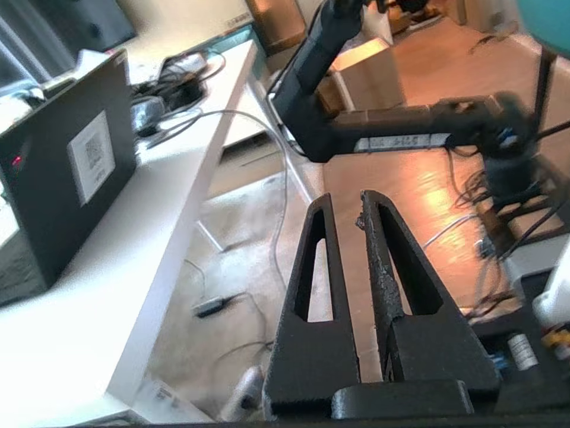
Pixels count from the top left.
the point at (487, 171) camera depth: 0.65 meters
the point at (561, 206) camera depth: 0.60 meters
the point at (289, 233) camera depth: 1.94 meters
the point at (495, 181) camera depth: 0.65 meters
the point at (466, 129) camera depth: 0.61 meters
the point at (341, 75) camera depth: 2.00 meters
